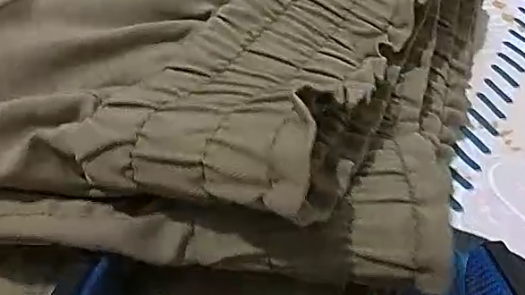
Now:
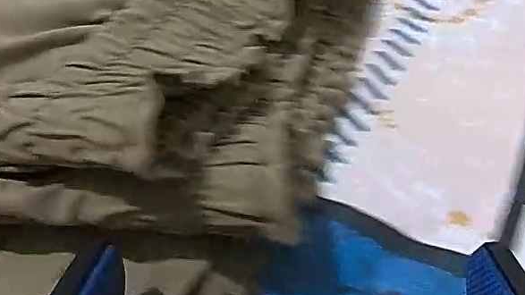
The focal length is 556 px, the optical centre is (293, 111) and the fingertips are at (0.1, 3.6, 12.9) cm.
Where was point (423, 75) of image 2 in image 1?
out of view
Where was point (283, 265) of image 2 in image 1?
out of view
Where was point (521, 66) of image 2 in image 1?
out of view
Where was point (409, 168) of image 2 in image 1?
out of view
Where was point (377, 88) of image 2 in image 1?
[496, 106]
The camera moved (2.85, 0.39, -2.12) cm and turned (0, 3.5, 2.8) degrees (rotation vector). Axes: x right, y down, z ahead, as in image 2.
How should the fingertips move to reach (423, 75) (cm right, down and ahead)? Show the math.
Match in image 1: out of view, so can't triangulate
Depth ≈ 22.3 cm
Right of the camera = (x − centre x) × depth ÷ focal length = (423 − 293) × 22.3 ÷ 556 = 5.2 cm
Down from the camera = (y − centre y) × depth ÷ focal length = (75 − 111) × 22.3 ÷ 556 = -1.4 cm
Offset = (right, down, depth) − fingertips = (5.2, -1.4, 22.3) − (0.1, 3.6, 12.9) = (5.1, -5.0, 9.4) cm
Between the fingers? no
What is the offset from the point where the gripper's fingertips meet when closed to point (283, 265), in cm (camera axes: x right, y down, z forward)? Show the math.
Match in image 1: out of view, so can't triangulate
Depth ≈ 16.1 cm
Right of the camera = (x − centre x) × depth ÷ focal length = (283 − 293) × 16.1 ÷ 556 = -0.3 cm
Down from the camera = (y − centre y) × depth ÷ focal length = (265 − 111) × 16.1 ÷ 556 = 4.5 cm
Offset = (right, down, depth) − fingertips = (-0.3, 4.5, 16.1) − (0.1, 3.6, 12.9) = (-0.4, 0.9, 3.2) cm
Between the fingers? no
